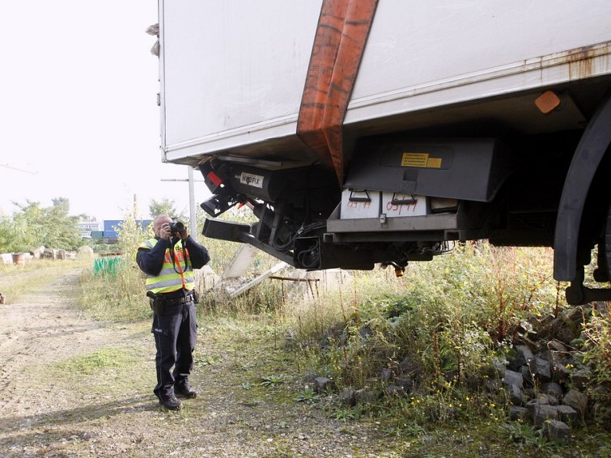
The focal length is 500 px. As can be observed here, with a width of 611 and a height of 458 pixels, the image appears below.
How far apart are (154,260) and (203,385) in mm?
1712

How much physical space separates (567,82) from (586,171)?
342 millimetres

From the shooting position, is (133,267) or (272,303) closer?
(272,303)

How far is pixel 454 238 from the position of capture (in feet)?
8.44

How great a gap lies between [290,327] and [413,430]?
11.8ft

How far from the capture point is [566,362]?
170 inches

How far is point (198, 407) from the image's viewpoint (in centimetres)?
486

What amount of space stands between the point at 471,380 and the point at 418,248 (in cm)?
158

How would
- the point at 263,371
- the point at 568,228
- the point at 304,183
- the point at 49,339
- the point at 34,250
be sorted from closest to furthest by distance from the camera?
the point at 568,228 → the point at 304,183 → the point at 263,371 → the point at 49,339 → the point at 34,250

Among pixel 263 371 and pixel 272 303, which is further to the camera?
pixel 272 303

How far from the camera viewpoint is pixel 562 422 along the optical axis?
3702 mm

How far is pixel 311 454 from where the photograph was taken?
379 centimetres

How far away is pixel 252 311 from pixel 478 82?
24.0ft

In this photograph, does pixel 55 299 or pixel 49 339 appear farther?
pixel 55 299

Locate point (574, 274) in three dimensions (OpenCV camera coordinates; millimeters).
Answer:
(1048, 178, 1999)

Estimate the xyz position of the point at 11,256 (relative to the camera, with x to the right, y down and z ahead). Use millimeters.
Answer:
(-15653, 1486, 26481)

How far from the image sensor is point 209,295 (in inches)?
368

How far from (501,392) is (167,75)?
11.8ft

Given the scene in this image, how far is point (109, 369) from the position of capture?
243 inches

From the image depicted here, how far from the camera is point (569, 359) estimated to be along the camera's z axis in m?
4.33

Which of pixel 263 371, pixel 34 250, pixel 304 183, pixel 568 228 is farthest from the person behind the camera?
pixel 34 250

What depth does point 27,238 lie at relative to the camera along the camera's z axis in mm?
31601

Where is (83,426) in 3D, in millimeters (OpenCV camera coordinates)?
(-1938, 1721, 4360)
